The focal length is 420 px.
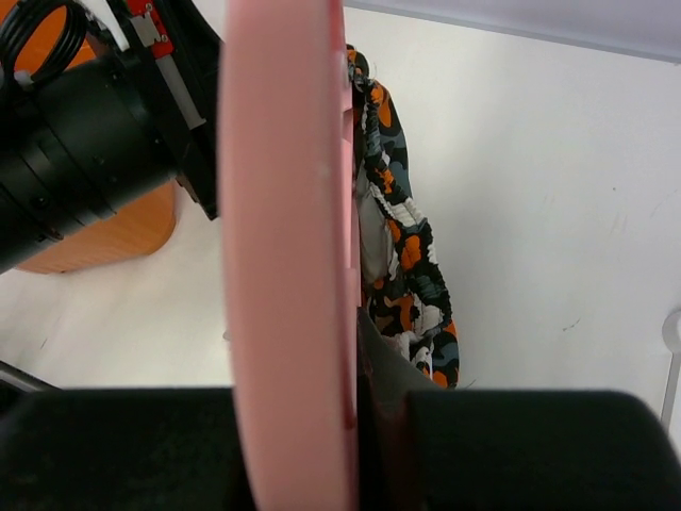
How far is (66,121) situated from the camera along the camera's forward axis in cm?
15.4

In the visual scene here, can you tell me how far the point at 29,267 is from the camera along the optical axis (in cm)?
54.1

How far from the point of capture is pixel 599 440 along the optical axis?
31 mm

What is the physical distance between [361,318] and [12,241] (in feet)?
0.463

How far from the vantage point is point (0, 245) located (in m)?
0.159

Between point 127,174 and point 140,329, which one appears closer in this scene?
point 127,174

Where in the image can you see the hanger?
[282,213]

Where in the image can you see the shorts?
[399,250]

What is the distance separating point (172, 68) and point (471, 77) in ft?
1.821

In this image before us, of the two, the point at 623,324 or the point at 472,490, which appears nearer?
the point at 472,490

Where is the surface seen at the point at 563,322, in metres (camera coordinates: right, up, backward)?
(0.259, -0.073, -0.490)

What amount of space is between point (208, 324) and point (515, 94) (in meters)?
0.533

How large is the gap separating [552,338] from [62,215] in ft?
1.617

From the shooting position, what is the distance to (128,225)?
498 mm

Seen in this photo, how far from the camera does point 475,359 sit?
0.491m

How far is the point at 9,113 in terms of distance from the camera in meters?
0.153

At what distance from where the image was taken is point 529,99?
1.917ft

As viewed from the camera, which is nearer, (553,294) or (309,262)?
(309,262)

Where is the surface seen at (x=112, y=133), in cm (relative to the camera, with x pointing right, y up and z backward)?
(-9.0, 4.9, -16.1)
